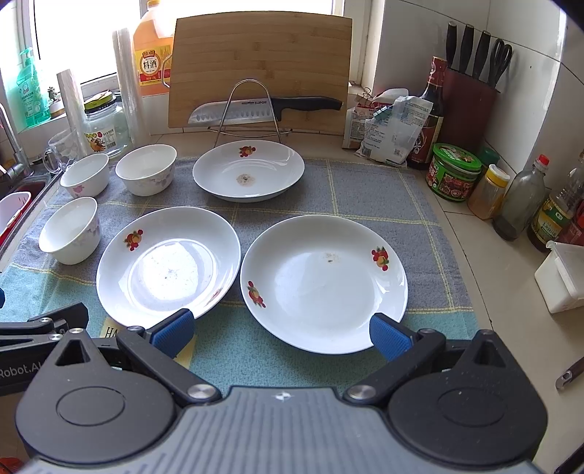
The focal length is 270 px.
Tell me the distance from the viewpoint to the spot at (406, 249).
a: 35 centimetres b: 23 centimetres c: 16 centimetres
a: 35 centimetres
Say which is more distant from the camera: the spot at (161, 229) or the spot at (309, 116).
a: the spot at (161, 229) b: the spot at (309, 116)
b: the spot at (309, 116)
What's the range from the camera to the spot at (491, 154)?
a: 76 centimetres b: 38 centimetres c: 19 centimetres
b: 38 centimetres
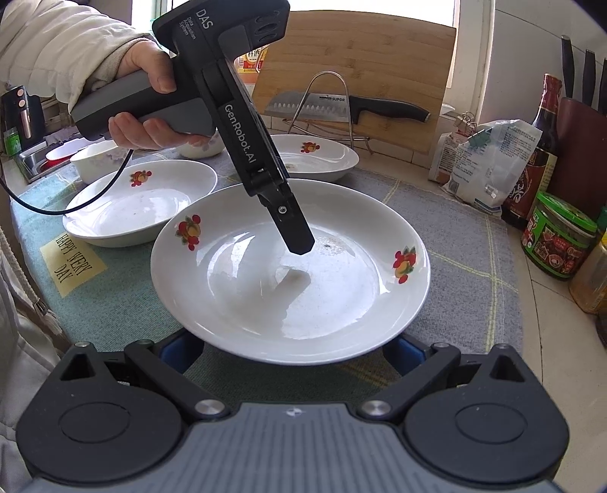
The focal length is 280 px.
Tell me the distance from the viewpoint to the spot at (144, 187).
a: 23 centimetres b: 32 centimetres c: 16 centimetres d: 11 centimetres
b: 32 centimetres
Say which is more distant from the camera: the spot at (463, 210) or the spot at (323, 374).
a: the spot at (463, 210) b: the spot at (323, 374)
a: the spot at (463, 210)
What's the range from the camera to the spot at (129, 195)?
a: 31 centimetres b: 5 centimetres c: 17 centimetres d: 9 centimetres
a: 31 centimetres
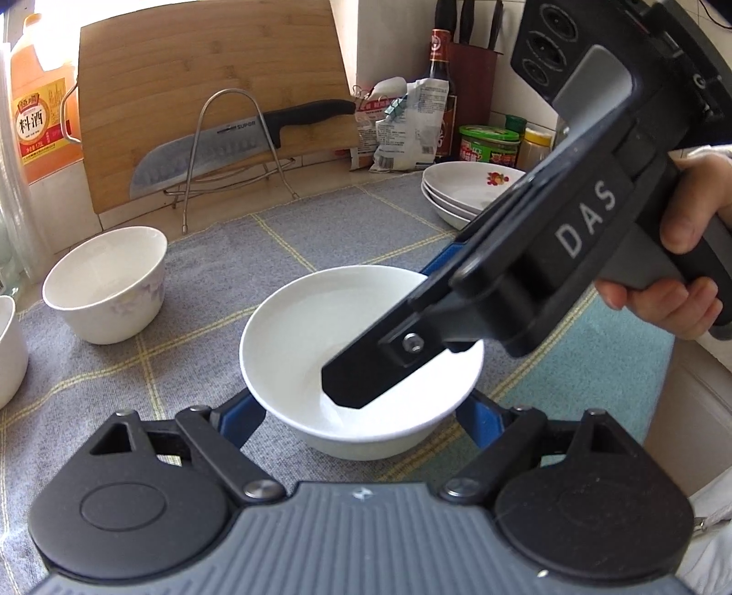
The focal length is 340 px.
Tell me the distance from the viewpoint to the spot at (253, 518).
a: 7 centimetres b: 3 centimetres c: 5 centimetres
c: 5 centimetres
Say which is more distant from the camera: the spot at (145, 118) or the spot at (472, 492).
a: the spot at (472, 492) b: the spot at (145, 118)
b: the spot at (145, 118)
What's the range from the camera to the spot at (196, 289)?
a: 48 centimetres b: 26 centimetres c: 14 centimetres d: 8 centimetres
b: 26 centimetres
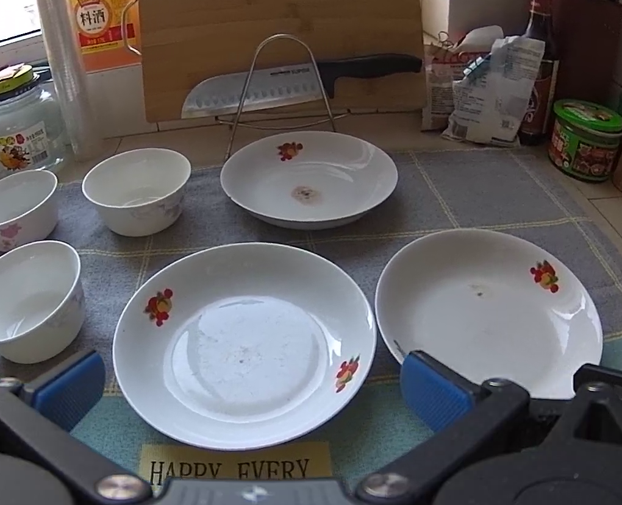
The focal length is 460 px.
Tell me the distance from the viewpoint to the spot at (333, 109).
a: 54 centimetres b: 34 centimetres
a: 54 centimetres
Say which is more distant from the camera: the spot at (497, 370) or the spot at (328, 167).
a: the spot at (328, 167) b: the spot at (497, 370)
a: the spot at (328, 167)
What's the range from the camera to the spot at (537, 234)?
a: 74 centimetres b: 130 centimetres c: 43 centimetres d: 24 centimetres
c: 43 centimetres
